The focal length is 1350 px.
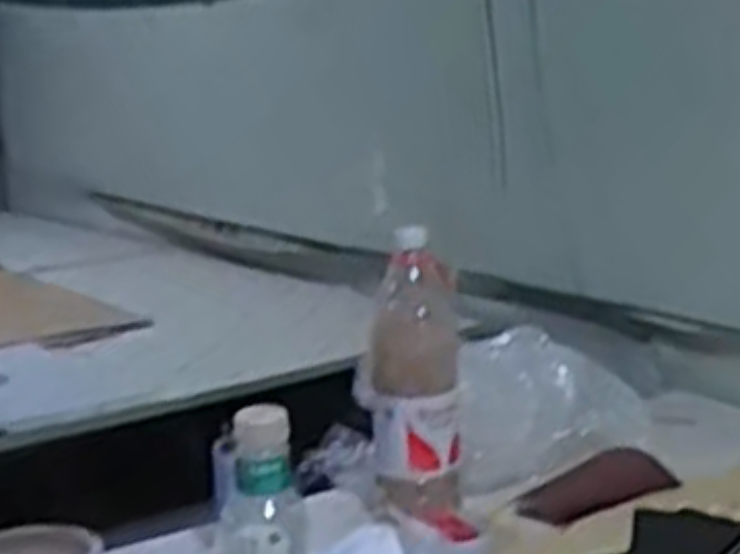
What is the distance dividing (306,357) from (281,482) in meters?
0.99

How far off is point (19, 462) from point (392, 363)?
617mm

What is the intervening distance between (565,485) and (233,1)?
1114 mm

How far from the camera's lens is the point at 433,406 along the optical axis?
1.30m

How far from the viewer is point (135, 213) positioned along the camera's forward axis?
2.62 meters

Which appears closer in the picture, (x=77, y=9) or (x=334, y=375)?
(x=334, y=375)

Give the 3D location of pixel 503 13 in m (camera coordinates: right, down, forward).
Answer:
(0.207, -0.408, 2.086)

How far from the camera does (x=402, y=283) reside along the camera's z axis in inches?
51.46

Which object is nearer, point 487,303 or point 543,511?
point 543,511

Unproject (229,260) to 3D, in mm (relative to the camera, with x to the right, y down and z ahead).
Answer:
(-246, -29, 2394)

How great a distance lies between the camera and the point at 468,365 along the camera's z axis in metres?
1.42

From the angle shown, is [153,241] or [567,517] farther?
[153,241]

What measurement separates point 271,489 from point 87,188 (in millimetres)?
1763

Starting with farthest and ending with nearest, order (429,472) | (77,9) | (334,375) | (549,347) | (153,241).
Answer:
(153,241)
(77,9)
(334,375)
(549,347)
(429,472)

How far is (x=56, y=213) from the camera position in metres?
2.73

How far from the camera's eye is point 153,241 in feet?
8.33

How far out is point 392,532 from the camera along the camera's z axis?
1159mm

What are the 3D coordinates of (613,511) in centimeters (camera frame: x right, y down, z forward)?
(24.0, 23.2, 132.2)

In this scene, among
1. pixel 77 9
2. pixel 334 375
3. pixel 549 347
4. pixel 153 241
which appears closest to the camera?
pixel 549 347

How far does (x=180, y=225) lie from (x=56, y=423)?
2.894 ft

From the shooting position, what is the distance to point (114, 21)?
2.19 metres

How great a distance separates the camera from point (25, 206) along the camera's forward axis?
2854 millimetres

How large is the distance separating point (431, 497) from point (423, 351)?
147 mm
